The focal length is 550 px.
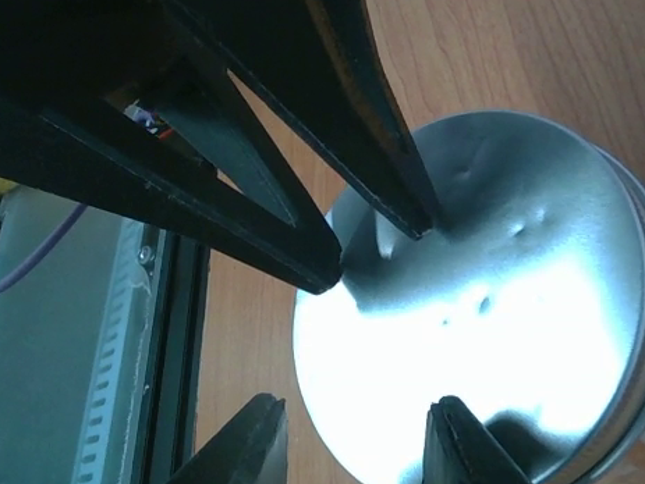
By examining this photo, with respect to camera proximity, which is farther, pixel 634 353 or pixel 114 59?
pixel 114 59

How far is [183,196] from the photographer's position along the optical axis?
0.321 feet

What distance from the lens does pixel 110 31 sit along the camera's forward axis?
10.4 cm

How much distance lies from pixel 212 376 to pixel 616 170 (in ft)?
0.740

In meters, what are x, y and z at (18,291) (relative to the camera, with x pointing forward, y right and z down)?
(0.570, -0.307, 0.050)

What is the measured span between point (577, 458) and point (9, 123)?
10.3 centimetres

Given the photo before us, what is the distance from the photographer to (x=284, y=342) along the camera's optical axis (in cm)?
24.4

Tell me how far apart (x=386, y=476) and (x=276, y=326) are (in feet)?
0.492

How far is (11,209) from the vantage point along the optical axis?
714 millimetres

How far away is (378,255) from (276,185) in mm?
28

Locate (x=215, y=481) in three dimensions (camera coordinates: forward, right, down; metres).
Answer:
(0.064, -0.012, 0.028)

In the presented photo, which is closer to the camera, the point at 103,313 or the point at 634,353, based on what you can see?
the point at 634,353

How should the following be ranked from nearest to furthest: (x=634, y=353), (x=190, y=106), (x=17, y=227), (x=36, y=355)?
(x=634, y=353)
(x=190, y=106)
(x=36, y=355)
(x=17, y=227)

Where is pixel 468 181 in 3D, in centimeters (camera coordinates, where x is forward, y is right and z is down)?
(11.3, 3.1, -1.3)

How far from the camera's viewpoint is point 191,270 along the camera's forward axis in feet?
1.080

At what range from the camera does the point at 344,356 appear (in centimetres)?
12.2

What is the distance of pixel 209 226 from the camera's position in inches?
4.08

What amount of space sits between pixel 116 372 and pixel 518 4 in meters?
0.306

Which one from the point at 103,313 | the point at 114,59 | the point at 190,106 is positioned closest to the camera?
the point at 114,59

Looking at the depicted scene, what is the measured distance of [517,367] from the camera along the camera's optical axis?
9.3 cm

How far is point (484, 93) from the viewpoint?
8.13 inches

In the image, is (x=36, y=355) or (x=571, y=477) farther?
(x=36, y=355)

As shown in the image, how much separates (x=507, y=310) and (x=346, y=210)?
51 mm
